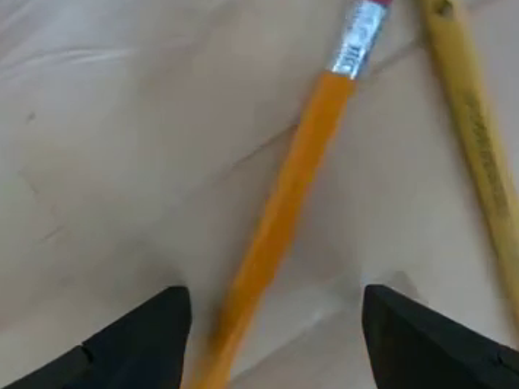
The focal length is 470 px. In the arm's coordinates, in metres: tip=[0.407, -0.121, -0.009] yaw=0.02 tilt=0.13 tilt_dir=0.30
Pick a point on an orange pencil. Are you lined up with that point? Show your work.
Orange pencil: at (274, 238)
Going straight down, the gripper lands at: (277, 310)
Gap right in the image ≈ -0.003 m
Gap up in the image ≈ 0.019 m
Image right, in the arm's axes = (cos(yaw), sin(yaw)) = (cos(0.02), sin(0.02)) = (1.000, 0.020)
Image up, in the arm's axes = (-sin(yaw), cos(yaw)) = (-0.020, 1.000)
Move = gap right * image right + gap up * image up = -0.003 * (1.000, 0.020) + 0.019 * (-0.020, 1.000) = (-0.003, 0.019) m
Goal = tip + move = (0.407, -0.121) + (-0.003, 0.019) = (0.404, -0.102) m
Distance to move = sqrt((-0.003)^2 + 0.019^2) = 0.019 m
Lined up (within 0.02 m)? 0.019 < 0.02, so yes
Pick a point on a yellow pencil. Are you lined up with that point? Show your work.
Yellow pencil: at (478, 152)
Going straight down, the gripper lands at: (277, 310)
Gap right in the image ≈ 0.039 m
Gap up in the image ≈ 0.036 m
Image right, in the arm's axes = (cos(yaw), sin(yaw)) = (cos(0.02), sin(0.02)) = (1.000, 0.020)
Image up, in the arm's axes = (-sin(yaw), cos(yaw)) = (-0.020, 1.000)
Move = gap right * image right + gap up * image up = 0.039 * (1.000, 0.020) + 0.036 * (-0.020, 1.000) = (0.038, 0.037) m
Goal = tip + move = (0.407, -0.121) + (0.038, 0.037) = (0.445, -0.084) m
Distance to move = sqrt(0.038^2 + 0.037^2) = 0.053 m
Lined up (within 0.02 m)? 0.053 >= 0.02, so no
